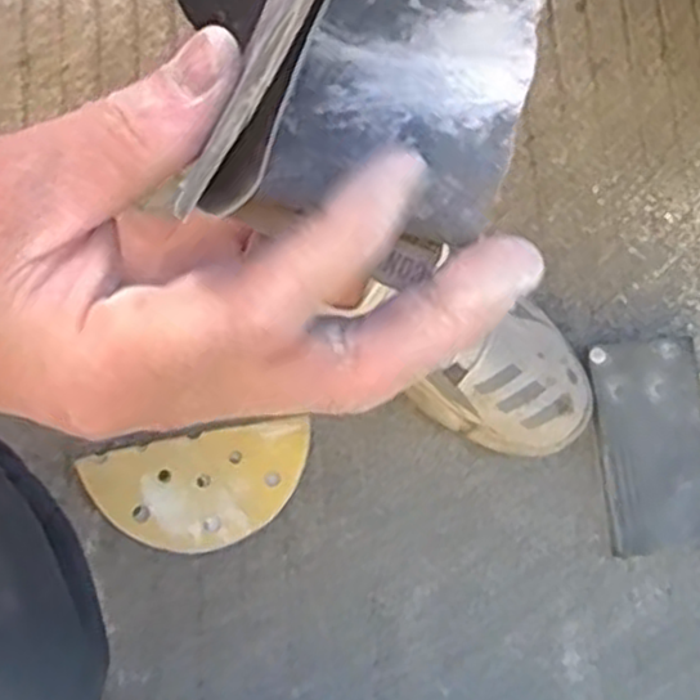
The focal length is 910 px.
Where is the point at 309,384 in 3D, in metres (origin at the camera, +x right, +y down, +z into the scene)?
(-0.009, 0.007, 0.204)

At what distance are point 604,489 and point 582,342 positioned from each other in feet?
0.311

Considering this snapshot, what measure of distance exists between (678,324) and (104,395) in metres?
0.477

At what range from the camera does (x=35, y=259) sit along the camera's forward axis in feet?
0.638

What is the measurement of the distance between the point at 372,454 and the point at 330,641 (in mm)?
115

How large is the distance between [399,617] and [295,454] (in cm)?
11.9

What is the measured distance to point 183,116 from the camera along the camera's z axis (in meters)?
0.191

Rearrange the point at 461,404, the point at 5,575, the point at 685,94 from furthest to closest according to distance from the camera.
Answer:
the point at 685,94 → the point at 461,404 → the point at 5,575

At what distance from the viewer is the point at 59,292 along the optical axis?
194 millimetres

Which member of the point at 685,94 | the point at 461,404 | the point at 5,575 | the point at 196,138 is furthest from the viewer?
the point at 685,94

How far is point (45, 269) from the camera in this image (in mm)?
195

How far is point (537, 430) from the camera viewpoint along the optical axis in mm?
539

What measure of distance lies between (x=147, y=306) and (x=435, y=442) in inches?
16.42

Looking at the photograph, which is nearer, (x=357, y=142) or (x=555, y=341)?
(x=357, y=142)

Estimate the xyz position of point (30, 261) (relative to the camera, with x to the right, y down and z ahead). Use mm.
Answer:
(-66, -19, 194)

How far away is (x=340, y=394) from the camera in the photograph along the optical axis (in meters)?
0.203

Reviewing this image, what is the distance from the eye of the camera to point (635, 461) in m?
0.554

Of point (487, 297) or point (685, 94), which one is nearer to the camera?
point (487, 297)

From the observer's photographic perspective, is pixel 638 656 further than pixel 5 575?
Yes

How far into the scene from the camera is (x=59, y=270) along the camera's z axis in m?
0.197

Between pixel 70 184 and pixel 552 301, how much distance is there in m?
0.443

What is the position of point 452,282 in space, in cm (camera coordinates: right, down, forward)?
(2.3, -1.5, 19.8)

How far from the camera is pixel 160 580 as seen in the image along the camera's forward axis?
582 mm
